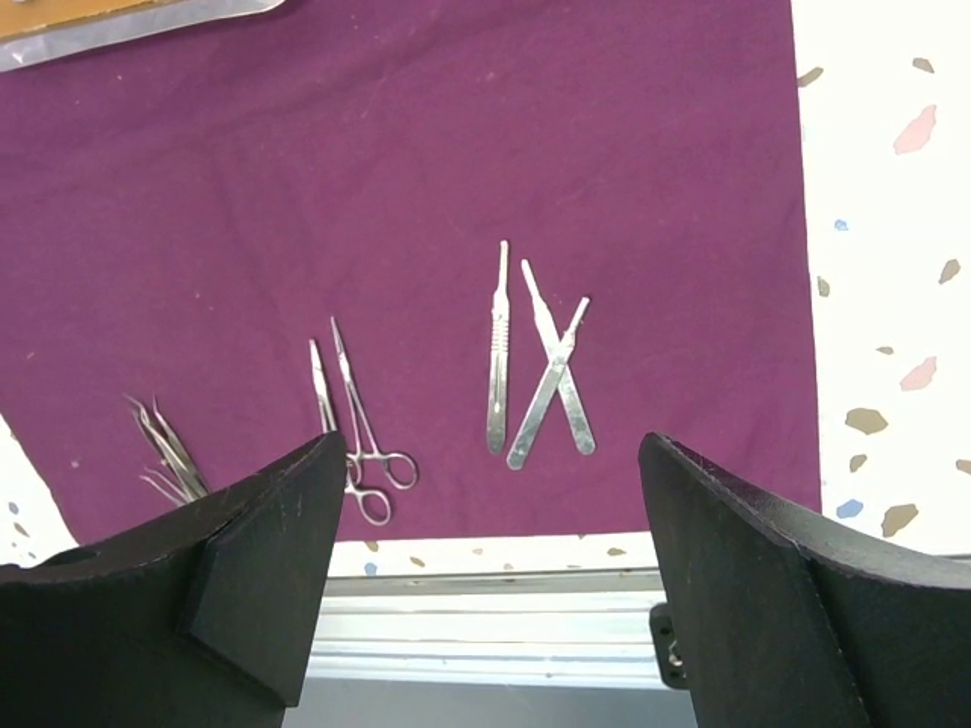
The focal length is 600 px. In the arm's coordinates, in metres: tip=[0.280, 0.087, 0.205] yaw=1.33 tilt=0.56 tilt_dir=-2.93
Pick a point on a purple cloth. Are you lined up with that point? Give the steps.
Purple cloth: pixel (223, 185)
Where the gripper would land: (590, 279)
Offset right in the picture ≈ -0.219 m
Offset up in the picture ≈ 0.045 m
Picture right, in the arm's axes = (cos(yaw), sin(yaw)) = (cos(1.33), sin(1.33)) = (0.238, 0.971)
Picture up, in the arm's axes = (-sin(yaw), cos(yaw)) = (-0.971, 0.238)
Move = offset right * picture right + offset up * picture up = -0.219 * (0.238, 0.971) + 0.045 * (-0.971, 0.238) = (-0.096, -0.202) m
New position = tip + move = (0.280, 0.087) + (-0.096, -0.202) = (0.184, -0.115) m
Length of the move = sqrt((-0.096)^2 + (-0.202)^2) = 0.224 m
Lined up (within 0.02 m)? 0.224 >= 0.02, so no
